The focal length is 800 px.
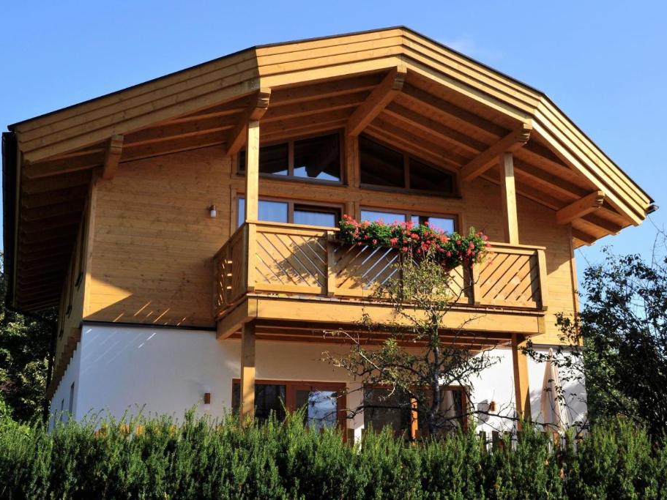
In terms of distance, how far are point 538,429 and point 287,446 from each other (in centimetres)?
263

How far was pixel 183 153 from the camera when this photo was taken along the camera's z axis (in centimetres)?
1200

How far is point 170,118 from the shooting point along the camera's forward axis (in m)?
10.4

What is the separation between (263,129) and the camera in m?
12.3

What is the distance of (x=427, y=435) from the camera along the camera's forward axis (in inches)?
461

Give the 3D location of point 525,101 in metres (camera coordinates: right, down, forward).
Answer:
(2.80, -2.17, 11.70)

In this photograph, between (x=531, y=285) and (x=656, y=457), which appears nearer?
(x=656, y=457)

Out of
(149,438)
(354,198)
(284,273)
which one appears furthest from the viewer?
(354,198)

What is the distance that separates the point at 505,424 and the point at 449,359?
4.32 ft

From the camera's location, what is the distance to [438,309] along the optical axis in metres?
9.41

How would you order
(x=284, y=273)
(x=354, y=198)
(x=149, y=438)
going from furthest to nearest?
(x=354, y=198) → (x=284, y=273) → (x=149, y=438)

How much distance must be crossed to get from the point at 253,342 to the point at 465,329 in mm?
2829

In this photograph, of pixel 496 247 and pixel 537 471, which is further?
pixel 496 247

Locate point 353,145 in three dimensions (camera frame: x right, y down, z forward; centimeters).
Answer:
(32, -172, 1312)

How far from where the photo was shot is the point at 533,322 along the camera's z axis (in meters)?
11.0

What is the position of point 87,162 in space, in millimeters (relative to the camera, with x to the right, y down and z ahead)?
(-3409, -1217, 11065)

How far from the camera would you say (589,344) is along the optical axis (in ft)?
31.2

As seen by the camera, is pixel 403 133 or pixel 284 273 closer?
pixel 284 273

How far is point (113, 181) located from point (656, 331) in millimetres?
7424

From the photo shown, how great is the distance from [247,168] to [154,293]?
91.6 inches

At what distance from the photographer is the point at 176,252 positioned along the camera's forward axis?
11473mm

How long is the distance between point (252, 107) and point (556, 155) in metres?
4.81

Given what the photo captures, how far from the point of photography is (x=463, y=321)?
10578 mm
